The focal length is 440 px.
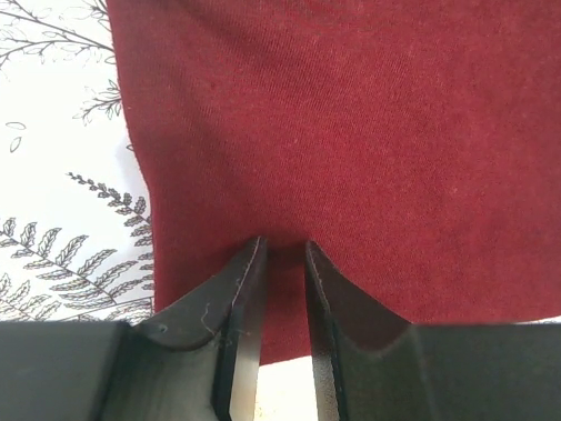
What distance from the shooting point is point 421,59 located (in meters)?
0.129

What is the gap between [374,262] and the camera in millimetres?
154

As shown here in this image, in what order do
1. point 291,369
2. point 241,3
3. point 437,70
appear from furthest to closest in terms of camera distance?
point 291,369, point 437,70, point 241,3

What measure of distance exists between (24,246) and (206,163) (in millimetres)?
62

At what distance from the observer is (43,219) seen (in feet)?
0.432

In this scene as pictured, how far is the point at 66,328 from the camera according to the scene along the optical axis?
3.4 centimetres

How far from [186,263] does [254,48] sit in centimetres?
6.9

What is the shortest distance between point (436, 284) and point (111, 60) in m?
0.132

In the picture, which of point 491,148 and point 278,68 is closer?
point 278,68

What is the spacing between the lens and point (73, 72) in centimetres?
11.6

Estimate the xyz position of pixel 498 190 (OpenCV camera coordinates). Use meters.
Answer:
(0.078, -0.007, 0.154)

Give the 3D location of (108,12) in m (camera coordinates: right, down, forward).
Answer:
(-0.044, -0.051, 0.110)

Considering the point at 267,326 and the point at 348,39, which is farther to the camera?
the point at 267,326

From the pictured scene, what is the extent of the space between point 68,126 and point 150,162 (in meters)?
0.025

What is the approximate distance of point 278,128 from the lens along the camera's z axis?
12.9 cm

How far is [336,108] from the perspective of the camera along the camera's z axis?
0.427ft

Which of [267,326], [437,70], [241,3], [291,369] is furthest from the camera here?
[291,369]

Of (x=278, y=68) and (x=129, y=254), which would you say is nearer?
(x=278, y=68)

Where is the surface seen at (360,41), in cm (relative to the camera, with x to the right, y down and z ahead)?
(2.3, -4.8, 12.3)

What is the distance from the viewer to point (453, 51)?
0.130 m

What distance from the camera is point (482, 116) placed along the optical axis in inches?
5.58

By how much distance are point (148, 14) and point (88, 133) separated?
3.8cm

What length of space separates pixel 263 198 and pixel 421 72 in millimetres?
62
